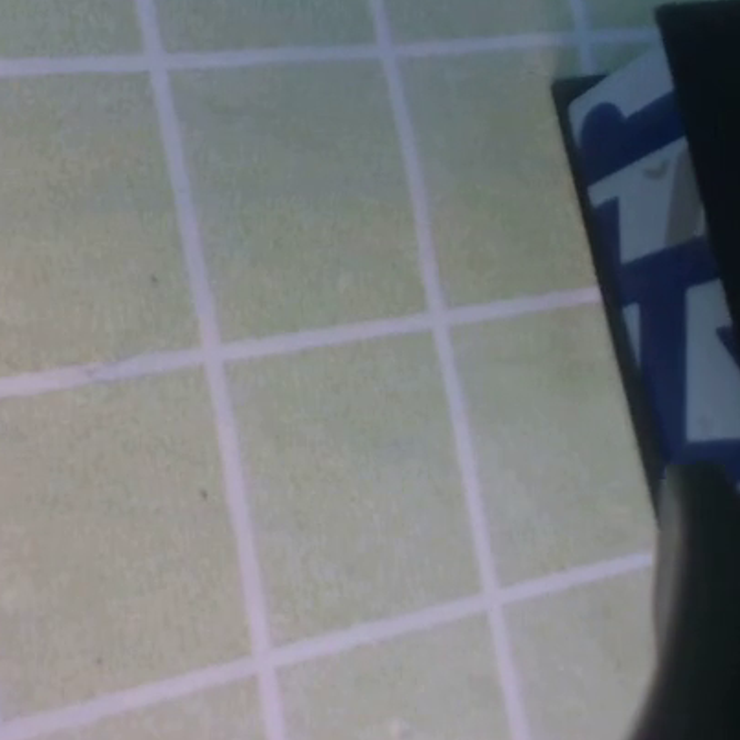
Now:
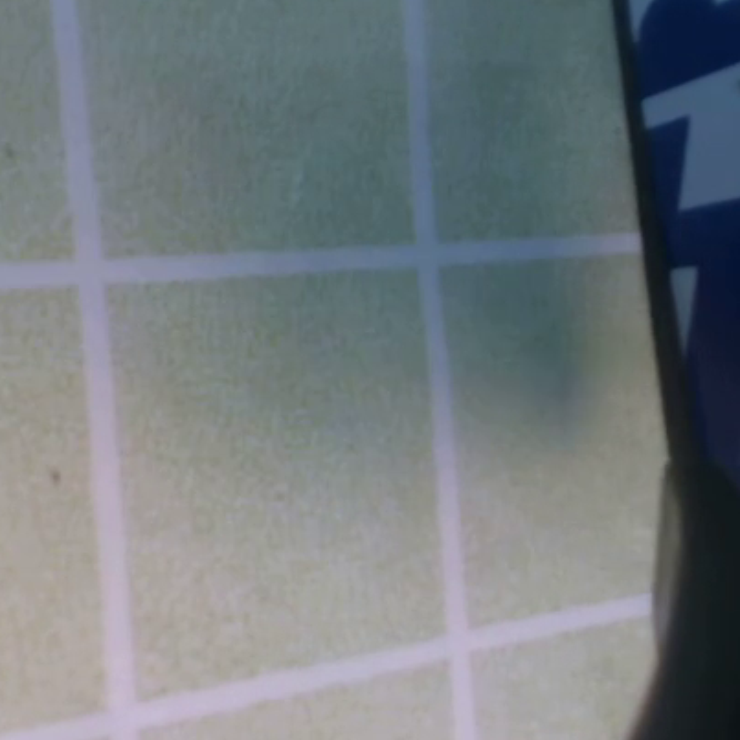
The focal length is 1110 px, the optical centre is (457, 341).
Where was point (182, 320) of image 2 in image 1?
[276, 381]
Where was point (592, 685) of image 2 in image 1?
[594, 621]
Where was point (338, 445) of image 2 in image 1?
[391, 459]
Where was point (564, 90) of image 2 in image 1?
[525, 192]
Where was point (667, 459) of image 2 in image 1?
[637, 451]
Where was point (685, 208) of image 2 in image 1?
[625, 262]
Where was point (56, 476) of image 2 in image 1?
[204, 494]
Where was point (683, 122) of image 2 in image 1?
[615, 201]
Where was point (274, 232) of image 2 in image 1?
[331, 314]
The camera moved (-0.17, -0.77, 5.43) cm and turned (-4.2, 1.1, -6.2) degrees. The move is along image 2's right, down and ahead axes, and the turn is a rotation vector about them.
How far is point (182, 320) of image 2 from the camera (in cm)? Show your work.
Same point in image 1: (276, 381)
Lens distortion: small
With the camera's turn undone = (276, 381) rotated by (4.2, -1.1, 6.2) degrees = (255, 279)
Parallax in x = 255 - 182 = 73 px
Pixels from centre = 255 - 457 = -202 px
Depth = (focal length × move right - pixels from centre × move ahead) / parallax = (1110 × (-0.17) - (-202) × 5.43) / 73 = (-188.7 - (-1096.86)) / 73 = 908.16 / 73 = 12.4 cm
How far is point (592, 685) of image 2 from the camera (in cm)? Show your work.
Same point in image 1: (594, 621)
Lens distortion: small
With the camera's turn undone = (594, 621) rotated by (4.2, -1.1, 6.2) degrees = (544, 547)
Parallax in y = 547 - 685 = -138 px
Pixels from centre = 547 - 341 = 206 px
Depth = (focal length × move down - pixels from centre × move ahead) / parallax = (1110 × (-0.77) - 206 × 5.43) / (-138) = (-854.7 - 1118.58) / (-138) = -1973.28 / (-138) = 14.3 cm
